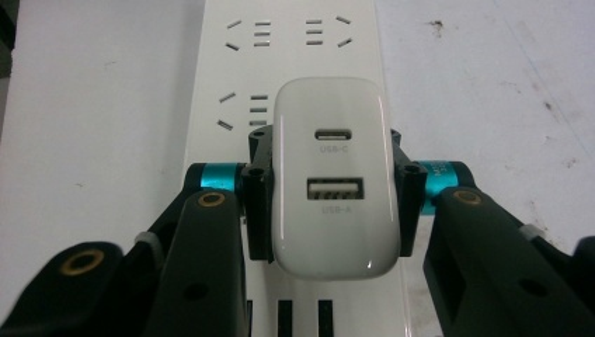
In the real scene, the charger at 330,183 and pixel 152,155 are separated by 11.6 centimeters, point to point.
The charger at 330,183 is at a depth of 8.6 centimeters.
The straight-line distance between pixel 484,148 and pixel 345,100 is 10.0 centimeters.
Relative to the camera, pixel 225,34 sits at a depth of 15.0 centimeters.
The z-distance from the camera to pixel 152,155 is 16.2 centimeters.
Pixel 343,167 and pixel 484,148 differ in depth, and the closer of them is pixel 343,167.
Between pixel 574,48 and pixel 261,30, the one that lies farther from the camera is pixel 574,48.
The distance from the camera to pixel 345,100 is 9.5 centimeters.
